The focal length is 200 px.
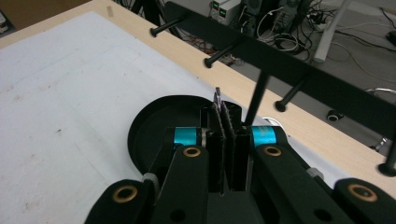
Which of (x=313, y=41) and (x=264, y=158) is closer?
(x=264, y=158)

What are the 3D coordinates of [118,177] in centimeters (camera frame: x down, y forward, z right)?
(9.5, 29.1, -11.4)

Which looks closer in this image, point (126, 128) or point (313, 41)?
point (126, 128)

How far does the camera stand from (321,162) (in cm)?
30.8

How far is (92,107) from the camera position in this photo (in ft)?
1.187

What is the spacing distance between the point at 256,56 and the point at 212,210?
0.665ft

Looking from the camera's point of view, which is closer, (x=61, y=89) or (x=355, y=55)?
(x=61, y=89)

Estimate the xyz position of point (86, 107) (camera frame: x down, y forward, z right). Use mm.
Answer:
(-9, 362, -199)

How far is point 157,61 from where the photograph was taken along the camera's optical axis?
0.433 meters

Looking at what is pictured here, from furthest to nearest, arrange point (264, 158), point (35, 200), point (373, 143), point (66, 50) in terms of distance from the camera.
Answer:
point (373, 143), point (66, 50), point (35, 200), point (264, 158)

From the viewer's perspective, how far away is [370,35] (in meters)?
1.687

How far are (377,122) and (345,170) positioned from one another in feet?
0.730

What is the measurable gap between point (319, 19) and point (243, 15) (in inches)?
29.17

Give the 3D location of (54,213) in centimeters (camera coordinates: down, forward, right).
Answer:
(13.3, 26.1, -18.5)

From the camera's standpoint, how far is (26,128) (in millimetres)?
335

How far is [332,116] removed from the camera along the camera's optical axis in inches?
49.65

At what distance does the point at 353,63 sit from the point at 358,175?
156.5cm

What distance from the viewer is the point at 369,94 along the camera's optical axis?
0.441ft

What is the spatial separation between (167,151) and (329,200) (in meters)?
0.055

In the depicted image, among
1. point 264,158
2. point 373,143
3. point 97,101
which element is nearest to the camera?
point 264,158

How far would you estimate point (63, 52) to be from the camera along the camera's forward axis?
0.448m

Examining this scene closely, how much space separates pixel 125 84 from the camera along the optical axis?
39.5 cm

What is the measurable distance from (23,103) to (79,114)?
0.362 ft
